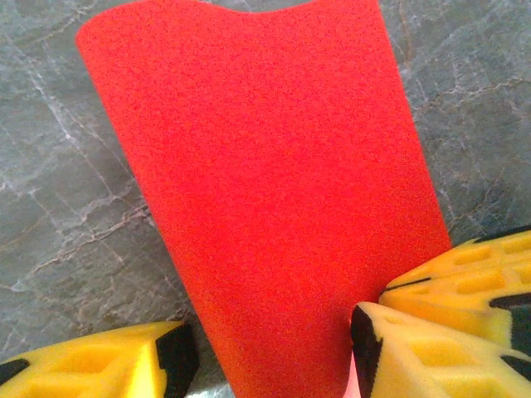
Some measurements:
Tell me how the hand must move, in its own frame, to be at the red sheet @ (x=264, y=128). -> Left 0.1 cm, then up 5.1 cm, then forward 1.9 cm.
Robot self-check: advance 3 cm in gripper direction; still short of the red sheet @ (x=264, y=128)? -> No.
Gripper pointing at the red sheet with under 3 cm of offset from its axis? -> No.
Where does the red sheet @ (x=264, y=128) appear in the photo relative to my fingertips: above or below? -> Above.
